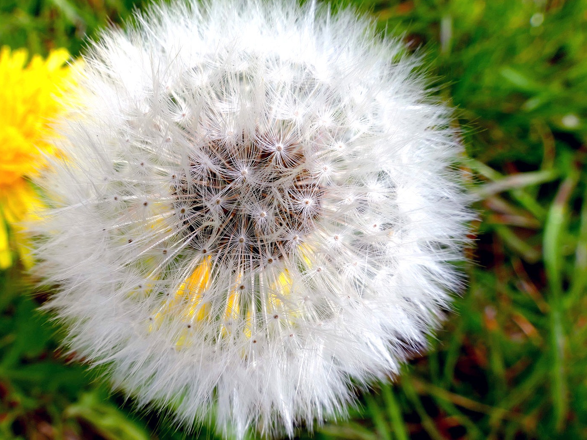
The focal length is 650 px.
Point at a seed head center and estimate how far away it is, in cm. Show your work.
Location: (247, 200)
Opposite edges: (173, 201), (322, 196)
Apparent span = √((322 - 173)² + (201 - 196)²) = 149 px
Physical span ≈ 1.8 cm
Distance = focal length · physical span / apparent span = 650 · 1.8 / 149 = 7.9 cm
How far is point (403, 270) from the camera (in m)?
0.09
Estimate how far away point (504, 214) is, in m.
0.13
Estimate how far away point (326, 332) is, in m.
0.08
